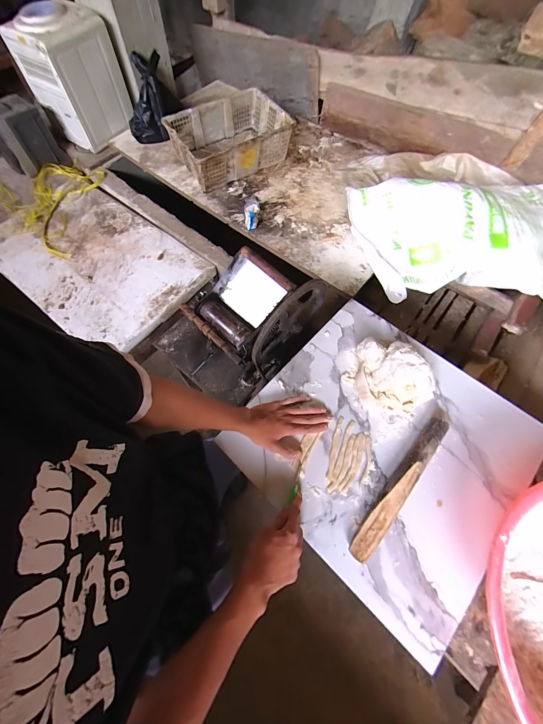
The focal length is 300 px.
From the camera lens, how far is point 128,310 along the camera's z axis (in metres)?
1.005

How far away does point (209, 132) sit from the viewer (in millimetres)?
1220

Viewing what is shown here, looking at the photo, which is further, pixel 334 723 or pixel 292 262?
pixel 334 723

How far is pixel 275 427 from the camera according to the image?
0.615m

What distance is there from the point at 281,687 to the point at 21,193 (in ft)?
7.228

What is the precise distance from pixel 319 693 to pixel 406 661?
335 mm

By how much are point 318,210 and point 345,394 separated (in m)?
0.858

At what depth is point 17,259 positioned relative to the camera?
1066 mm

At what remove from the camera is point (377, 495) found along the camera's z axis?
60.3 centimetres

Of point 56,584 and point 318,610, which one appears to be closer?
point 56,584

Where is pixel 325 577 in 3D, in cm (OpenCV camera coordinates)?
(21.0, 86.0, 130.7)

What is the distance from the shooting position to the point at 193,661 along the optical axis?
37.1 cm

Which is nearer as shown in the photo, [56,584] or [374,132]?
[56,584]

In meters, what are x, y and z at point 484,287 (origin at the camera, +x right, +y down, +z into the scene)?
(0.717, -0.263, 1.060)

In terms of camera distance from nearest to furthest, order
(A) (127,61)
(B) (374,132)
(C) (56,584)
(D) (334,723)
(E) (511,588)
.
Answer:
1. (C) (56,584)
2. (E) (511,588)
3. (A) (127,61)
4. (D) (334,723)
5. (B) (374,132)

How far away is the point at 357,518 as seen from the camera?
1.933 feet

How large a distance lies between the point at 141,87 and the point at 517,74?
1.377 meters

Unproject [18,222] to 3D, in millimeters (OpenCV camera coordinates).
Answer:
(-1030, -570, 1086)

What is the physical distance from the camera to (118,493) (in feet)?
1.061

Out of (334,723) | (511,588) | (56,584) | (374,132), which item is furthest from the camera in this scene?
(374,132)

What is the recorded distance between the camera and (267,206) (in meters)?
1.169

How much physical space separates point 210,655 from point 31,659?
249 millimetres

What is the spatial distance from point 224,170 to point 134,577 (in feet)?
4.249
